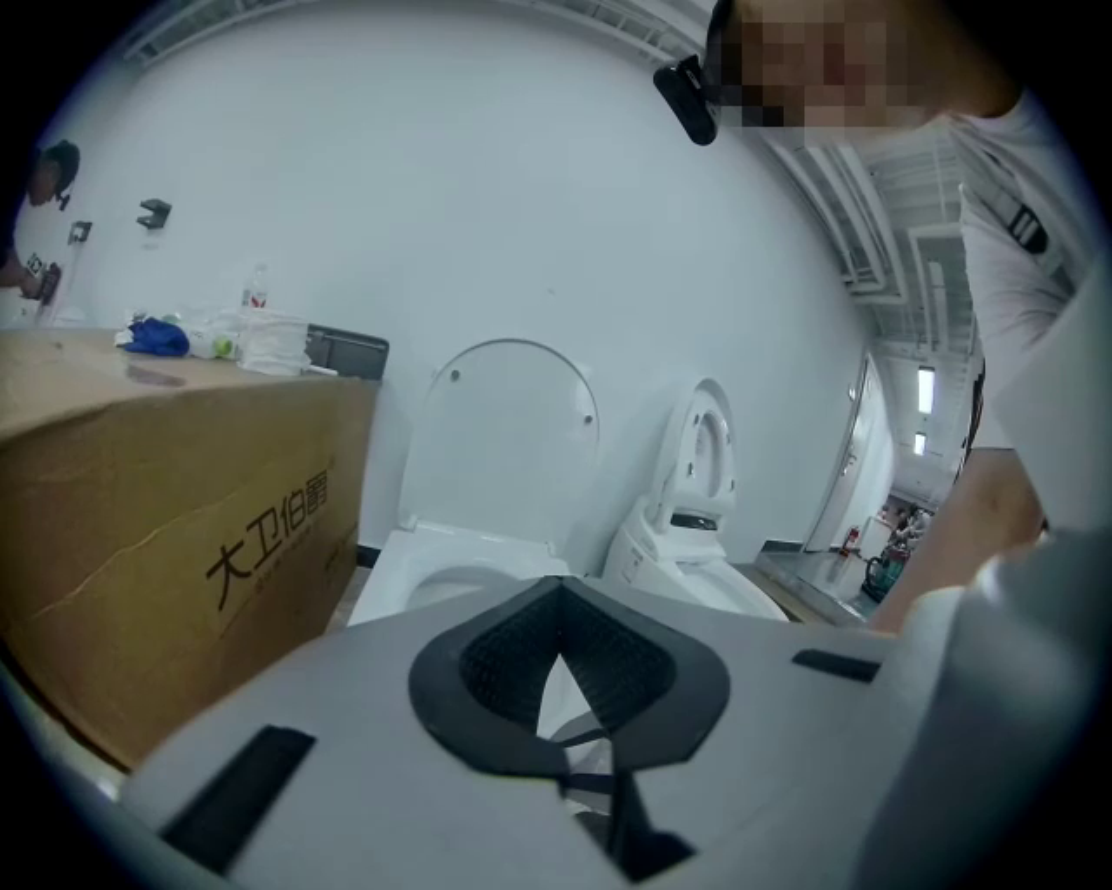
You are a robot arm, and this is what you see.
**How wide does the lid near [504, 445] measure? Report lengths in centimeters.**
35.9

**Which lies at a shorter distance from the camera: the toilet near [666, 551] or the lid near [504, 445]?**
lid

